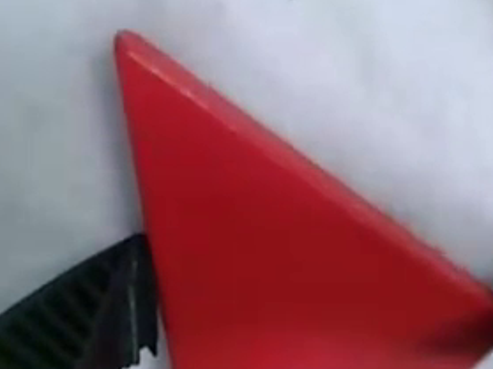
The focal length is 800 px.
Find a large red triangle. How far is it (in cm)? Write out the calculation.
Position in the image: (318, 327)
Edge pixels: (163, 303), (436, 253)
Span in pixels = √((436 − 163)² + (303 − 253)²) = 278 px
Physical span ≈ 3.8 cm
Distance from the camera = focal length × physical span / span in pixels = 800 × 3.8 / 278 = 10.9 cm
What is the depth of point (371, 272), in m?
0.109
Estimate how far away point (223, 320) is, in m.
0.115
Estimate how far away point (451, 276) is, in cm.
11.0
